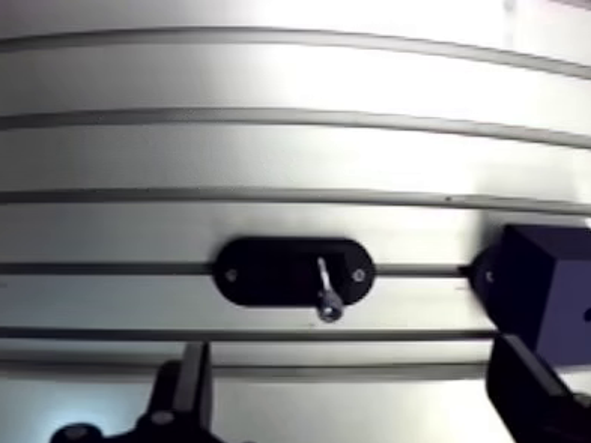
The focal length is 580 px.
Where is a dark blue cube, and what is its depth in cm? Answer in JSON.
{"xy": [572, 293], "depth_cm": 31.6}
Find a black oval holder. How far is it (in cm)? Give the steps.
Location: (262, 271)
Opposite edges: (212, 277), (373, 280)
Size in the image = sqrt((373 - 212)^2 + (280 - 277)^2) = 161 px
True size: about 10.4 cm
Depth = focal length * true size / size in the image = 580 * 10.4 / 161 = 37.5 cm
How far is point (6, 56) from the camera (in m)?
0.315
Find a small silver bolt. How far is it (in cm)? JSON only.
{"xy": [328, 289], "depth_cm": 34.4}
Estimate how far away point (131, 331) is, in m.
0.396
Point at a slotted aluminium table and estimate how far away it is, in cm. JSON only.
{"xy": [218, 152], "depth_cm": 34.7}
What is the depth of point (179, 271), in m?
0.381
